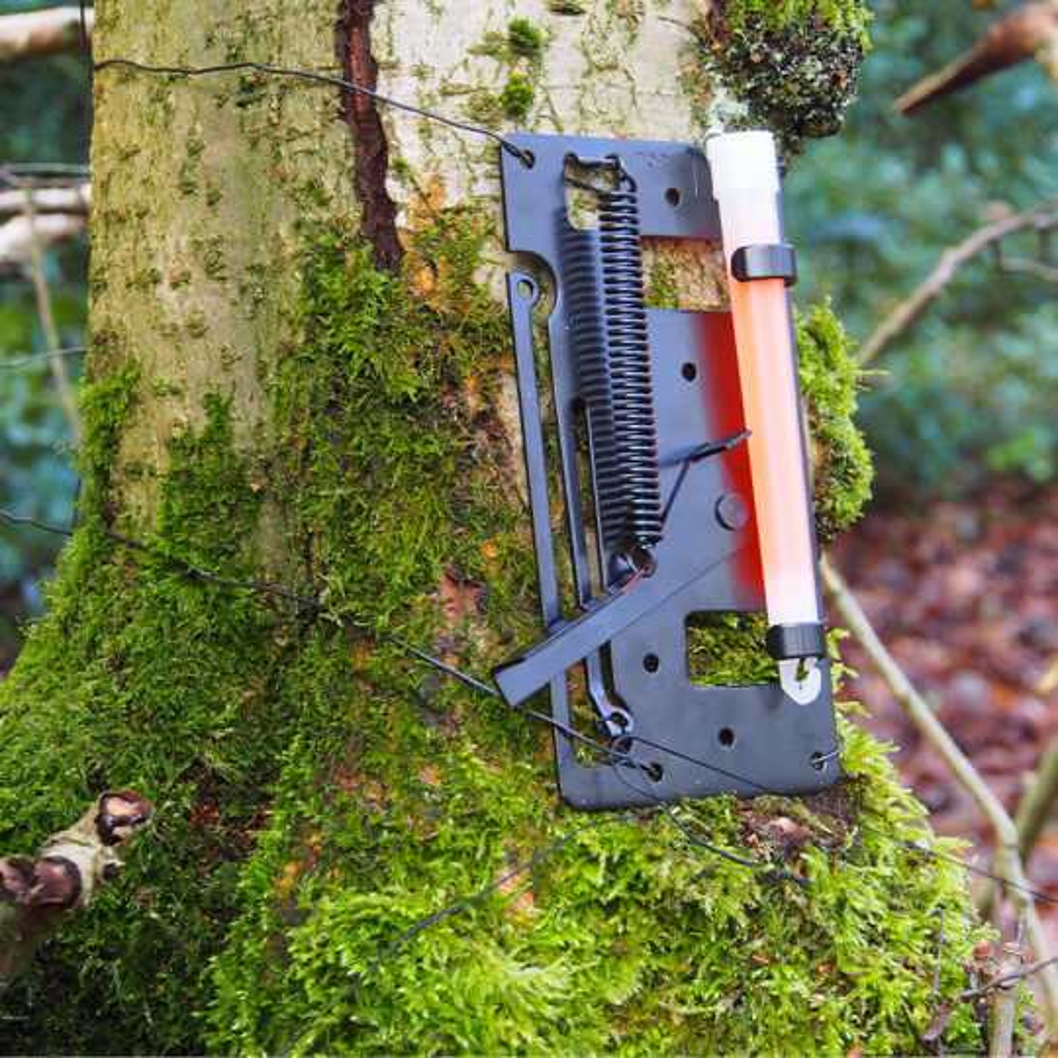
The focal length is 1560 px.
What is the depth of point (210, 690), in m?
0.417
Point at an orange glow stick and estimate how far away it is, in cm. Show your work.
Pixel: (769, 394)
Opposite edges: (741, 132), (804, 700)
Size in pixels = sqrt((804 - 741)^2 + (700 - 132)^2) = 571 px
Physical size: about 15.0 cm
Depth = focal length * physical size / size in pixels = 1560 * 15.0 / 571 = 41.0 cm
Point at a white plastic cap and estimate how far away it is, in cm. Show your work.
Pixel: (743, 163)
Opposite edges: (706, 153), (776, 171)
Size in pixels = sqrt((776 - 706)^2 + (171 - 153)^2) = 72 px
Physical size: about 1.9 cm
Depth = focal length * physical size / size in pixels = 1560 * 1.9 / 72 = 41.2 cm
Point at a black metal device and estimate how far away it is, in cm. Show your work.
Pixel: (641, 486)
Opposite edges: (588, 140), (688, 792)
Size in pixels = sqrt((688 - 588)^2 + (792 - 140)^2) = 660 px
Physical size: about 17.2 cm
Depth = focal length * physical size / size in pixels = 1560 * 17.2 / 660 = 40.7 cm
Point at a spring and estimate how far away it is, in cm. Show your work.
Pixel: (627, 381)
Opposite edges: (620, 169), (639, 561)
Size in pixels = sqrt((639 - 620)^2 + (561 - 169)^2) = 392 px
Physical size: about 10.2 cm
Depth = focal length * physical size / size in pixels = 1560 * 10.2 / 392 = 40.6 cm
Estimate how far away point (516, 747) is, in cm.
39.2
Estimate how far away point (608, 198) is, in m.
0.411
